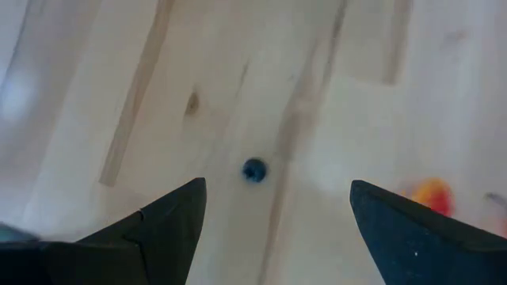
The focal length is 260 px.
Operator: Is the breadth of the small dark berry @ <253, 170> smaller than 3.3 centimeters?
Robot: yes
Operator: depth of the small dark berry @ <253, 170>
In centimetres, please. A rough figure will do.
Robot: roughly 16 centimeters
